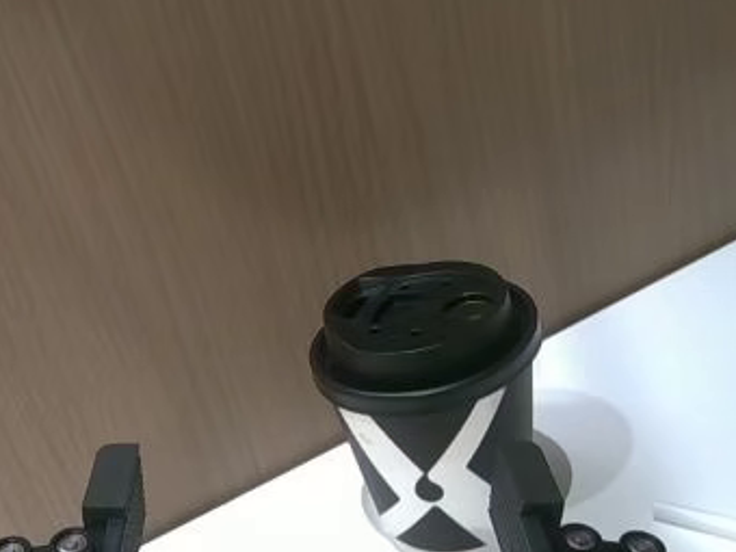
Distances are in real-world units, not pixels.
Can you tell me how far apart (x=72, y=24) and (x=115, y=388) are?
161mm

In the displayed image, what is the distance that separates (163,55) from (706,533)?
0.292 metres

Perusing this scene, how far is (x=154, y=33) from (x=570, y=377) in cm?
27.2

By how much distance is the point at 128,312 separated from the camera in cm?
37.6

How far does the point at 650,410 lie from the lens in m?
0.422

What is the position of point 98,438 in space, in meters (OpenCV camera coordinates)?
(-0.126, 0.076, 0.386)

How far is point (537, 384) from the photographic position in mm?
459

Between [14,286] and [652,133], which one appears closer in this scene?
[14,286]

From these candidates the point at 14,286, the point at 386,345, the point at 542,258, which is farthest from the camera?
the point at 542,258

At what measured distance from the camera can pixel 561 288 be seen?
50.3 cm

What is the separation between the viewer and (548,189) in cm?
47.7

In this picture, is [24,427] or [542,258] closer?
[24,427]

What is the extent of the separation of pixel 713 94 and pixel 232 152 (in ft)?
0.979

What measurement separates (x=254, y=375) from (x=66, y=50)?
0.576 ft

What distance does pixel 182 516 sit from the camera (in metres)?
0.420

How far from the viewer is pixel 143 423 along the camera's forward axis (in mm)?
395

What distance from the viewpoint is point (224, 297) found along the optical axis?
39.8 centimetres

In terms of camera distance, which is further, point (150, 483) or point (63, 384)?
point (150, 483)

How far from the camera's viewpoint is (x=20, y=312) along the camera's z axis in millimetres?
352

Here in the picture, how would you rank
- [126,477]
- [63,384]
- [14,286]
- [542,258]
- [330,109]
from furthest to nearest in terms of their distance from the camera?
1. [542,258]
2. [330,109]
3. [63,384]
4. [14,286]
5. [126,477]

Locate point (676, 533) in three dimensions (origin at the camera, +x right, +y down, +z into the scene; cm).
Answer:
(12.2, 10.3, 34.7)

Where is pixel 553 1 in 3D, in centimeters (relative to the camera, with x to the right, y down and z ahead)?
(9.2, -13.9, 44.3)

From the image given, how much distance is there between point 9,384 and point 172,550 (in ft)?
0.373
